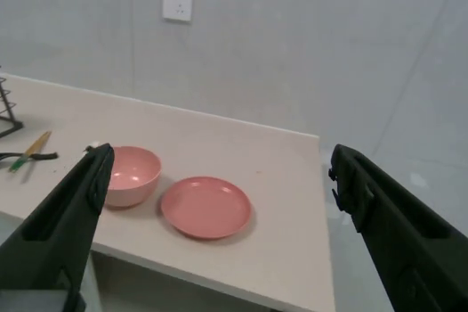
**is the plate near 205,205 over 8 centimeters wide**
yes

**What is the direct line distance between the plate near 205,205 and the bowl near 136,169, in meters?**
roughly 0.158 meters

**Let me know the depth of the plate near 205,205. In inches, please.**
Looks like 21.0 inches.

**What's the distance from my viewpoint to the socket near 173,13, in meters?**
Close to 0.810 meters.

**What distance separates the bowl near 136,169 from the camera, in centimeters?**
58.0 centimeters or so.

